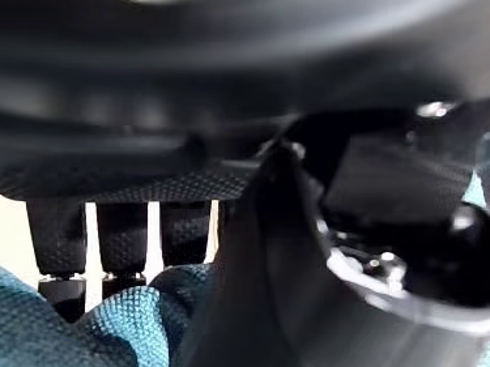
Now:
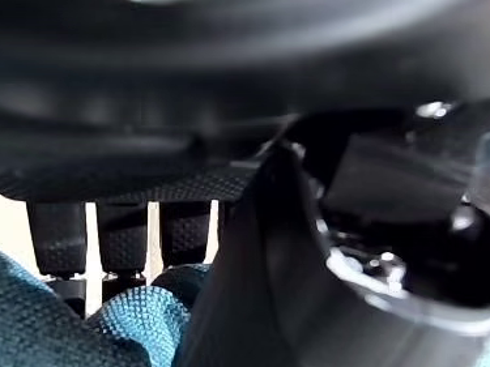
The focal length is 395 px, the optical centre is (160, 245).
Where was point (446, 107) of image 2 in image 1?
on the gripper
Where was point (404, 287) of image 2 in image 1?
on the gripper
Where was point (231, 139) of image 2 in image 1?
on the gripper
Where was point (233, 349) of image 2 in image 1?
on the gripper
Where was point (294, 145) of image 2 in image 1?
on the gripper
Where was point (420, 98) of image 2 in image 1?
on the gripper
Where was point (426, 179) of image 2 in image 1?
on the gripper
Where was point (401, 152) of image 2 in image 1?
on the gripper
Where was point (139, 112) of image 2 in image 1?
on the gripper
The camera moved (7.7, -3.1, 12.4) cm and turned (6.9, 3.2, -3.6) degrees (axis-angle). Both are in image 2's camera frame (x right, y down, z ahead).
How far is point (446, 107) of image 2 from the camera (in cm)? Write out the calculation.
Match in image 1: it moves with the camera, so can't triangulate
Depth by eye: about 6.2 cm
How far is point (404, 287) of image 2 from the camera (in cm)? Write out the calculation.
Match in image 1: it moves with the camera, so can't triangulate
Depth by eye: about 6.1 cm
